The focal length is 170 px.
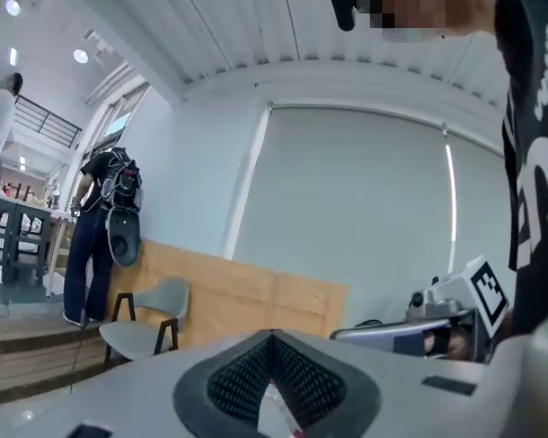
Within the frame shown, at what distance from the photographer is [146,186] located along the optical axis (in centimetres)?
153.6

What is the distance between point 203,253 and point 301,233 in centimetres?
72.9

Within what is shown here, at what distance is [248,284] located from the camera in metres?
1.000

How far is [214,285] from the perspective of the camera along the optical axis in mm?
1040

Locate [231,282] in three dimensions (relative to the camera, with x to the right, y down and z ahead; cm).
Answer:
(-27.4, 40.5, 102.5)

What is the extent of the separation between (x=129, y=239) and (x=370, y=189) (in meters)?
1.956

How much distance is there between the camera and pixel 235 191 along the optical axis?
4.199 feet

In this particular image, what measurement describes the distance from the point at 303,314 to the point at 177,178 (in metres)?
1.527

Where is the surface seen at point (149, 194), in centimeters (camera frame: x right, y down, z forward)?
(-124.5, -28.2, 148.8)

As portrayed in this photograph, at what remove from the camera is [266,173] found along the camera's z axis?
4.768 feet

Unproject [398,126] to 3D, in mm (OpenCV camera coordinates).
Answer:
(1161, -901, 1335)

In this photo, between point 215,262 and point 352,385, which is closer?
point 352,385

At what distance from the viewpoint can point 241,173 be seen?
1.344 m

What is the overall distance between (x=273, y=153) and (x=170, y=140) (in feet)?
3.826

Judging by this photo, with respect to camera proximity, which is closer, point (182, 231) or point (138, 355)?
point (138, 355)

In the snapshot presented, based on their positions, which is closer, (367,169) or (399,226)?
(399,226)

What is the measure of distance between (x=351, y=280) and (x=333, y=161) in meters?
0.950

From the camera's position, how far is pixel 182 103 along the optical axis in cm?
182.6

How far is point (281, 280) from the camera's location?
0.969 meters

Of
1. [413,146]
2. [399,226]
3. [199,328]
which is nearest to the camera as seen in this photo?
[199,328]

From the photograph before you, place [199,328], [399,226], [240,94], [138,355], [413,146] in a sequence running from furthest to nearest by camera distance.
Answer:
1. [240,94]
2. [413,146]
3. [399,226]
4. [199,328]
5. [138,355]

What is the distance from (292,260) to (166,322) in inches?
35.73

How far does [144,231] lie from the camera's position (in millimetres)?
1365
